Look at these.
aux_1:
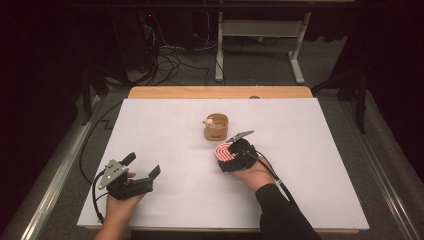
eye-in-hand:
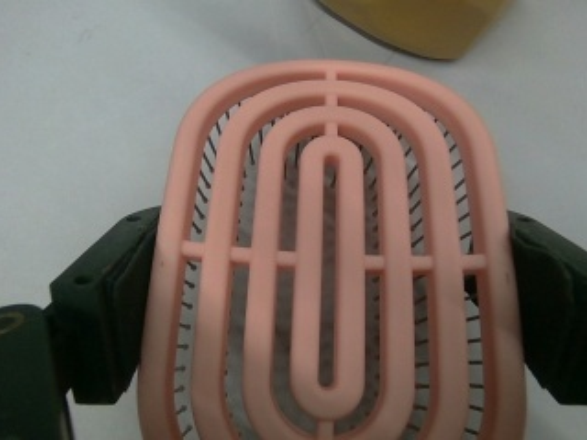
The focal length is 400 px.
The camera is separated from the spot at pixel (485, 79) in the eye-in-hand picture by 14 cm.
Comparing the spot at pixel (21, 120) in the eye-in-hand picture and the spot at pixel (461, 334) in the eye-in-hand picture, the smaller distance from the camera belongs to the spot at pixel (461, 334) in the eye-in-hand picture.
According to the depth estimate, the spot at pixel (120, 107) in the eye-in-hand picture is 14 cm from the camera.
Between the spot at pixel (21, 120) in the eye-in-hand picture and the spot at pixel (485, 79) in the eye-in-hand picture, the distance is 16 cm.
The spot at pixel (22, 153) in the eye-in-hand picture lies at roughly 13 cm from the camera.
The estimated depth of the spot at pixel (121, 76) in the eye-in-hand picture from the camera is 14 cm.
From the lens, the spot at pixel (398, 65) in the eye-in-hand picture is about 14 cm away.
